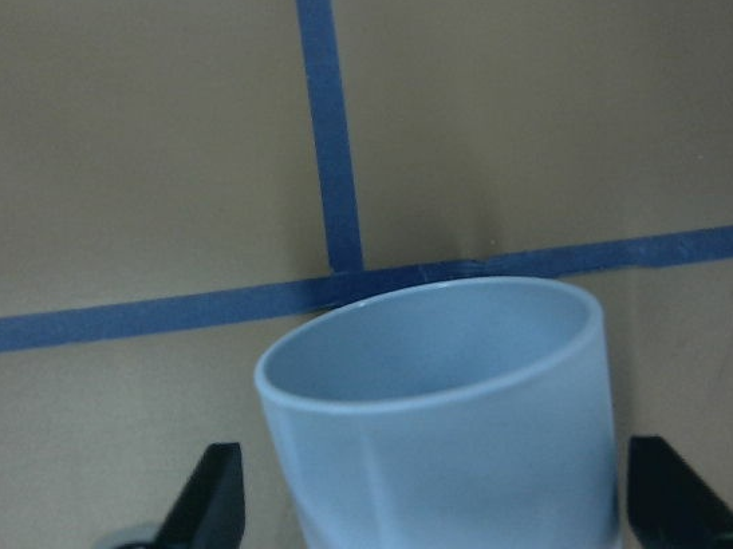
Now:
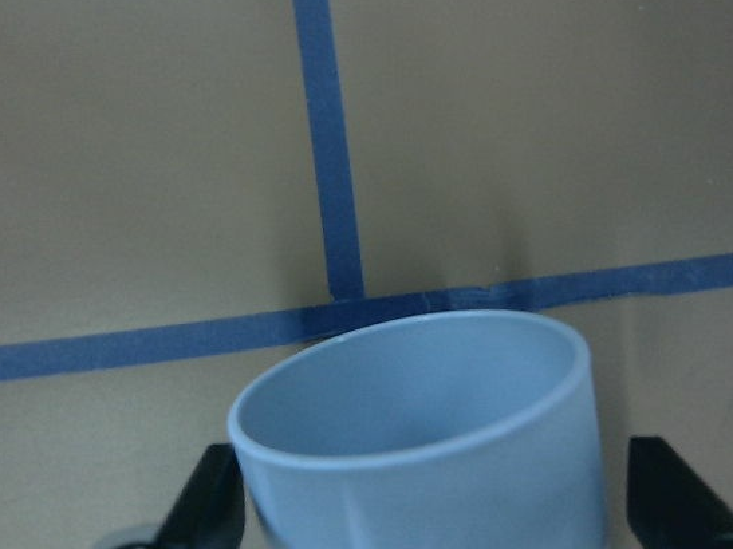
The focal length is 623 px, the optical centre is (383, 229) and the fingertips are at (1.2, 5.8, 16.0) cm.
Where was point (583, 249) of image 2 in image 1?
[576, 224]
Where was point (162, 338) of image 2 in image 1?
[167, 309]
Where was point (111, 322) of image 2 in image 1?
[117, 293]
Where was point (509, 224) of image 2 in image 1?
[504, 200]
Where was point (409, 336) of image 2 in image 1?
[427, 301]
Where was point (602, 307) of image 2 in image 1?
[594, 279]
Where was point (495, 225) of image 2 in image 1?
[490, 202]
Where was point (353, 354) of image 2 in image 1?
[371, 317]
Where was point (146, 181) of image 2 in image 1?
[150, 157]
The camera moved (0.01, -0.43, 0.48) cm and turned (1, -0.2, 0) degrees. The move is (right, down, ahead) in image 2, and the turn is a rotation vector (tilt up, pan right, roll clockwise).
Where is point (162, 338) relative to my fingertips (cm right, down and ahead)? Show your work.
Match in image 1: (167, 309)
Lens distortion: small
With the camera's turn undone = (167, 309) rotated by (-1, 0.2, 0) degrees = (169, 320)
Disparity in y = 320 − 338 = -18 px
Pixels from centre = 320 − 229 = 91 px
Depth = (focal length × move down − pixels from centre × move ahead) / disparity = (623 × (-0.43) − 91 × 0.48) / (-18) = (-267.89 − 43.68) / (-18) = -311.57 / (-18) = 17.3 cm
Right of the camera = (x − centre x) × depth / focal length = (162 − 383) × 17.3 / 623 = -6.1 cm
Down from the camera = (y − centre y) × depth / focal length = (338 − 229) × 17.3 / 623 = 3.0 cm
Offset = (right, down, depth) − fingertips = (-6.1, 3.0, 17.3) − (1.2, 5.8, 16.0) = (-7.3, -2.8, 1.3) cm
Between the fingers? no
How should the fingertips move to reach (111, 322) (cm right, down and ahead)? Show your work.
Match in image 1: (117, 293)
Lens distortion: small
With the camera's turn undone = (117, 293) rotated by (-1, 0.2, 0) degrees = (119, 304)
Disparity in y = 304 − 322 = -18 px
Pixels from centre = 304 − 229 = 75 px
Depth = (focal length × move down − pixels from centre × move ahead) / disparity = (623 × (-0.43) − 75 × 0.48) / (-18) = (-267.89 − 36) / (-18) = -303.89 / (-18) = 16.9 cm
Right of the camera = (x − centre x) × depth / focal length = (111 − 383) × 16.9 / 623 = -7.4 cm
Down from the camera = (y − centre y) × depth / focal length = (322 − 229) × 16.9 / 623 = 2.5 cm
Offset = (right, down, depth) − fingertips = (-7.4, 2.5, 16.9) − (1.2, 5.8, 16.0) = (-8.6, -3.3, 0.9) cm
Between the fingers? no
